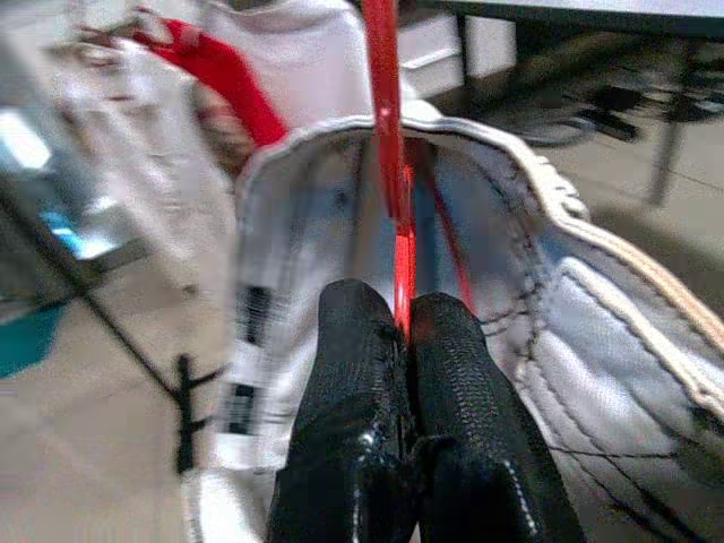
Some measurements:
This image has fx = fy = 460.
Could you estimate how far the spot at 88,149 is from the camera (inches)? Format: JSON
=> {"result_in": 28.2}
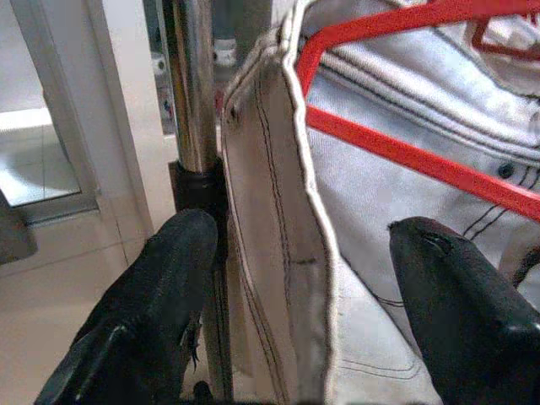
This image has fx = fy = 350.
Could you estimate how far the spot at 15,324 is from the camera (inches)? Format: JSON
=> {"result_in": 33.9}
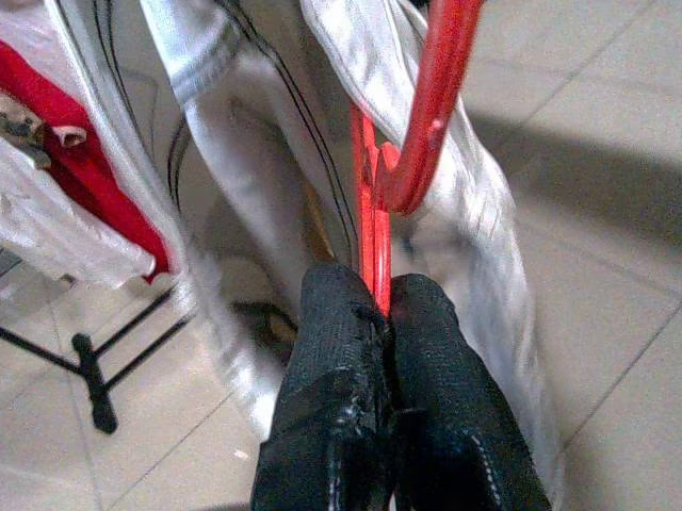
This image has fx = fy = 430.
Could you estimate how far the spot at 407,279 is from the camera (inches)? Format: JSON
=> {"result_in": 3.6}
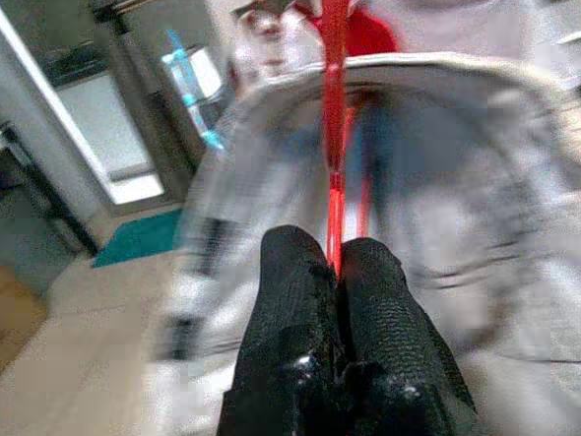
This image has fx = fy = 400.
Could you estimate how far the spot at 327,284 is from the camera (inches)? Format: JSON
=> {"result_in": 2.8}
